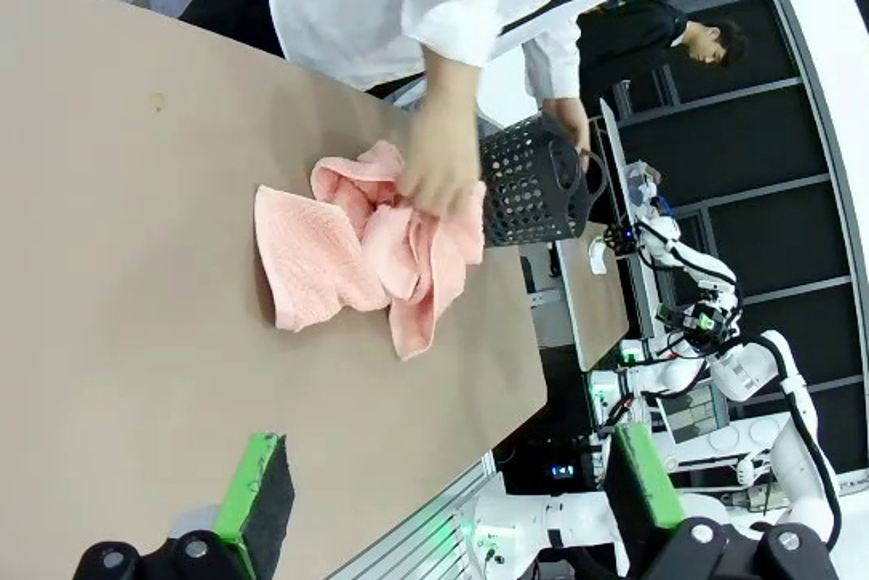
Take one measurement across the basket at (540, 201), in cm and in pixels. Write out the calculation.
Actual size: about 21.6 cm
Edge pixels: (541, 115), (546, 240)
Size in the image = sqrt((546 - 541)^2 + (240 - 115)^2) = 125 px
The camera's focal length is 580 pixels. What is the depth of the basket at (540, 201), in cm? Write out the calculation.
Distance from the camera = focal length * actual size / size in the image = 580 * 21.6 / 125 = 100.2 cm
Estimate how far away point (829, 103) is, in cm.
370.2
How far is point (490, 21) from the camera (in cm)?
58.5
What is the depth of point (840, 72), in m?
3.625
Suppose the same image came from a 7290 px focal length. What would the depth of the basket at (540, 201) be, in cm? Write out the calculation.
Distance from the camera = focal length * actual size / size in the image = 7290 * 21.6 / 125 = 1259.7 cm
